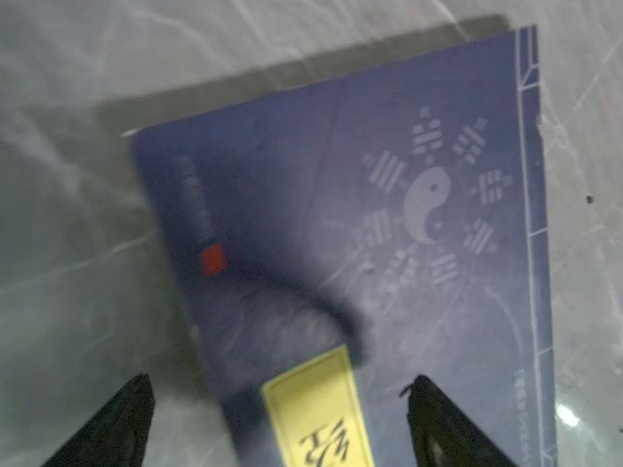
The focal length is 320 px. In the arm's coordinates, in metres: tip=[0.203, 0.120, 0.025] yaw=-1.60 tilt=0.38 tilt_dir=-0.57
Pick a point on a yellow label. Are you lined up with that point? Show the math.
Yellow label: pixel (312, 400)
Where the gripper would land: (284, 385)
Gap right in the picture ≈ 0.009 m
Gap up in the picture ≈ -0.008 m
Picture right, in the arm's axes = (cos(yaw), sin(yaw)) = (cos(-1.60), sin(-1.60)) = (-0.029, -1.000)
Picture up, in the arm's axes = (-sin(yaw), cos(yaw)) = (1.000, -0.029)
Move = gap right × picture right + gap up × picture up = 0.009 × (-0.029, -1.000) + (-0.008) × (1.000, -0.029) = (-0.008, -0.009) m
Goal = tip + move = (0.203, 0.120) + (-0.008, -0.009) = (0.195, 0.111) m
Length of the move = √((-0.008)² + (-0.009)²) = 0.012 m
Lined up (within 0.02 m)? 0.012 < 0.02, so yes
